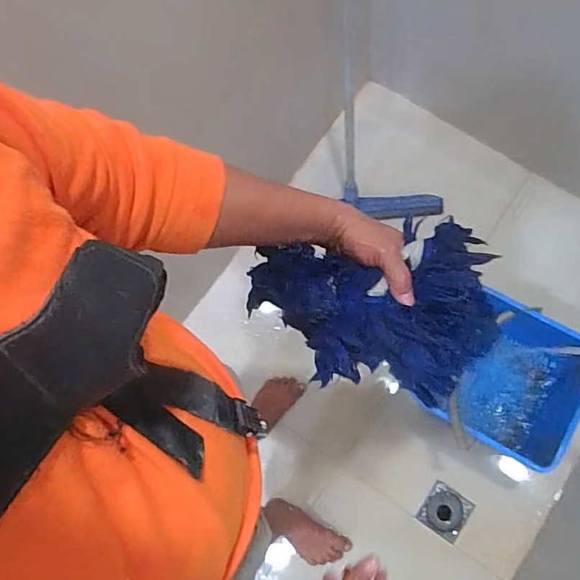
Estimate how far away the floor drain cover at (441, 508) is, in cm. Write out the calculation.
Edge pixels: (425, 499), (465, 524)
Physical size: about 12.4 cm
Size in pixels = sqrt((465 - 425)^2 + (524 - 499)^2) = 47 px
Focal length: about 490 px
Distance = focal length * physical size / size in pixels = 490 * 12.4 / 47 = 129.3 cm
